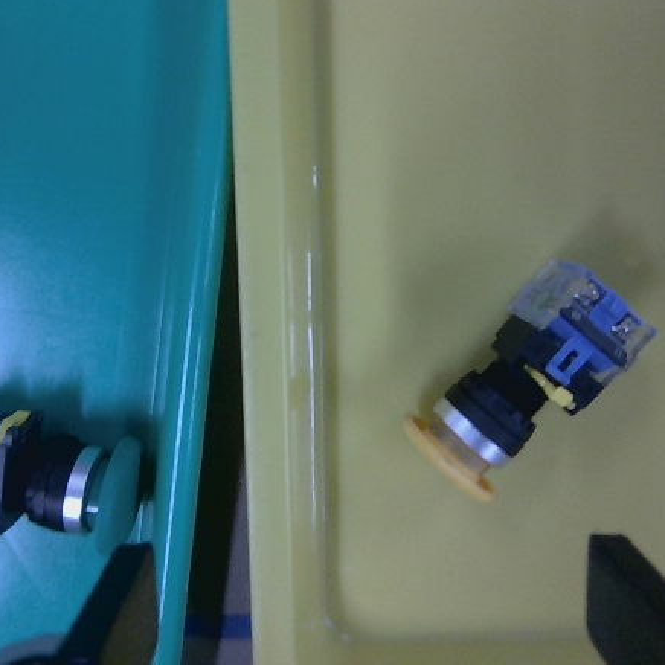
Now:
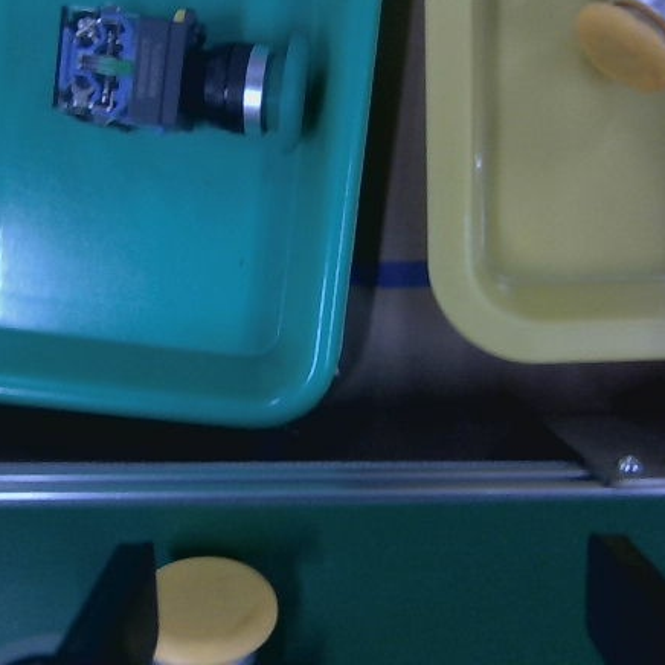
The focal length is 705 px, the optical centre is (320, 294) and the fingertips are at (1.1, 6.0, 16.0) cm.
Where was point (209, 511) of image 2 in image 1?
out of view
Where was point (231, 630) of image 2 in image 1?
out of view
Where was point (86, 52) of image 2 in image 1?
out of view
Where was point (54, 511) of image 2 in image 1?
out of view
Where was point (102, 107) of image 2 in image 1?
out of view
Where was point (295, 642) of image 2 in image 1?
out of view
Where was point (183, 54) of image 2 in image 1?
[3, 472]
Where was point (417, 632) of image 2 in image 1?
out of view
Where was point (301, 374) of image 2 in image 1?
out of view
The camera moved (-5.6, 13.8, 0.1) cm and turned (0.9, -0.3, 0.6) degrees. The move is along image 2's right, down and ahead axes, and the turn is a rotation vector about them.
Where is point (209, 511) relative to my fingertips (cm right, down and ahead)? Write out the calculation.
In image 1: out of view, so can't triangulate
Depth ≈ 19.8 cm
Right of the camera = (x − centre x) × depth ÷ focal length = (209 − 320) × 19.8 ÷ 705 = -3.1 cm
Down from the camera = (y − centre y) × depth ÷ focal length = (511 − 294) × 19.8 ÷ 705 = 6.1 cm
Offset = (right, down, depth) − fingertips = (-3.1, 6.1, 19.8) − (1.1, 6.0, 16.0) = (-4.2, 0.1, 3.8) cm
Between the fingers? no
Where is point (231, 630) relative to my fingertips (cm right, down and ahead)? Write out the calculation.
In image 1: out of view, so can't triangulate
Depth ≈ 18.8 cm
Right of the camera = (x − centre x) × depth ÷ focal length = (231 − 320) × 18.8 ÷ 705 = -2.4 cm
Down from the camera = (y − centre y) × depth ÷ focal length = (630 − 294) × 18.8 ÷ 705 = 9.0 cm
Offset = (right, down, depth) − fingertips = (-2.4, 9.0, 18.8) − (1.1, 6.0, 16.0) = (-3.5, 3.0, 2.8) cm
Between the fingers? no
